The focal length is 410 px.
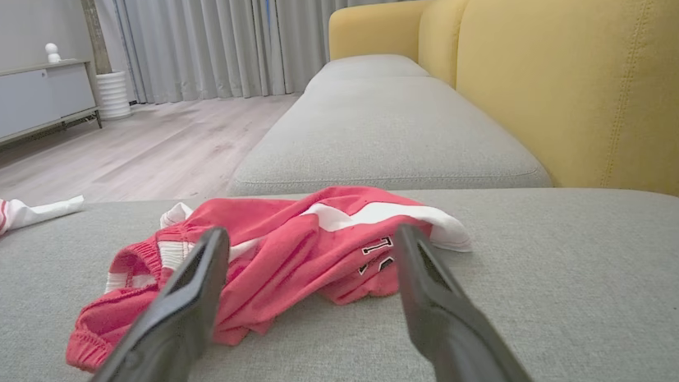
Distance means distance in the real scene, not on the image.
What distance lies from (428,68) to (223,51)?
7.479ft

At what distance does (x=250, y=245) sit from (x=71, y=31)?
146.82 inches

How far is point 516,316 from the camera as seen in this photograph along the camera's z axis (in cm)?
27.6

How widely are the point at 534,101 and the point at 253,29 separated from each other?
3328mm

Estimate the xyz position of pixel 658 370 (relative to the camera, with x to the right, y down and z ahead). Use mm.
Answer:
(180, 102, 234)

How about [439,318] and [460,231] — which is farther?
[460,231]

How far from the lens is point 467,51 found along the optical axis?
1.445 meters

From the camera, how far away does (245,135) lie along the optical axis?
243.3cm

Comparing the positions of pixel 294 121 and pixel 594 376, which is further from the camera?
pixel 294 121

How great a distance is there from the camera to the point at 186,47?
373.7 cm

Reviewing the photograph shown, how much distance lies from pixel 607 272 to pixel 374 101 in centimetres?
81.8

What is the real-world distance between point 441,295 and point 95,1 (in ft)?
13.000

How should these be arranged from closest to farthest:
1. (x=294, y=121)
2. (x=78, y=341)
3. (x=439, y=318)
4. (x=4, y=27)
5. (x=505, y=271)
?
1. (x=439, y=318)
2. (x=78, y=341)
3. (x=505, y=271)
4. (x=294, y=121)
5. (x=4, y=27)

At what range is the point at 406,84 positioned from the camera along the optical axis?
135.3 centimetres

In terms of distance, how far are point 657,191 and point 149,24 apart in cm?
410.6

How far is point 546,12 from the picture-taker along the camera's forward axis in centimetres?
78.1

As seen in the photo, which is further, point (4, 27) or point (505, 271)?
point (4, 27)

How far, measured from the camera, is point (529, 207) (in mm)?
441

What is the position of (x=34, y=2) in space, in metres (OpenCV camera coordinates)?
(-2.181, -1.357, 2.725)

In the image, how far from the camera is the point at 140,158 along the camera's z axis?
208.9 cm

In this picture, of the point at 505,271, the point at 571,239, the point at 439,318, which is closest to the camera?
the point at 439,318

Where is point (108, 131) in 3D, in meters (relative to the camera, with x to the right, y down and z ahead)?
(-1.658, -0.433, 2.789)

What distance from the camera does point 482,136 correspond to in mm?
782
